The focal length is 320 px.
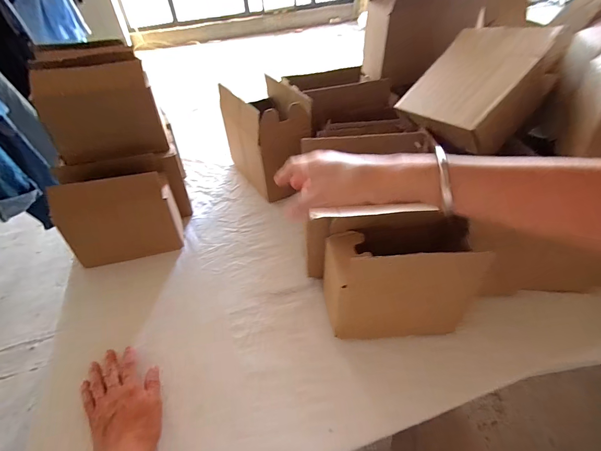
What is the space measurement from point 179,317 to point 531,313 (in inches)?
23.04

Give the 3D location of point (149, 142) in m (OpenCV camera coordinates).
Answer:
(-0.304, -0.167, 0.648)

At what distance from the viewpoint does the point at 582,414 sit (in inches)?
40.16

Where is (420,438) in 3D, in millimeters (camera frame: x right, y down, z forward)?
(219, 388, 585)

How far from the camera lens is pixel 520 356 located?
1.555 ft

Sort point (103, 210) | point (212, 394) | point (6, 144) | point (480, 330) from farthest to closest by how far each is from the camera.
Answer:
point (6, 144)
point (103, 210)
point (480, 330)
point (212, 394)

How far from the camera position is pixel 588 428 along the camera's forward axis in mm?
994

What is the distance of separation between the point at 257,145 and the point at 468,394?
57.6 centimetres

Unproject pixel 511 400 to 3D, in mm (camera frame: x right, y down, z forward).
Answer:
(704, 584, 1074)

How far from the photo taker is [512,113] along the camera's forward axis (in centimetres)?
48.6

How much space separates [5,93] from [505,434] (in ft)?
7.215

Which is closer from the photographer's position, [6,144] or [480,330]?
[480,330]

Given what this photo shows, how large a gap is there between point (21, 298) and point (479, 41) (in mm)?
1856

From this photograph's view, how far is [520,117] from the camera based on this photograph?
50.9 cm

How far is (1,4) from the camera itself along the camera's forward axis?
145.5cm

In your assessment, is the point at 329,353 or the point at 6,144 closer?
the point at 329,353

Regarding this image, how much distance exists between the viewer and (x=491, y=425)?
104.2 centimetres

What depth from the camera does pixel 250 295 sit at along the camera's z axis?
0.593 metres

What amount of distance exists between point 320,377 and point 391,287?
6.73 inches

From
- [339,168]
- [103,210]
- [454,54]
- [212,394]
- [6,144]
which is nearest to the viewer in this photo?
[339,168]

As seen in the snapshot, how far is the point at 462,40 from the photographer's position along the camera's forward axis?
594mm

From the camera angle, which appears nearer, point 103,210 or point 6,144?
point 103,210

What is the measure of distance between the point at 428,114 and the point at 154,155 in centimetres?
53.5
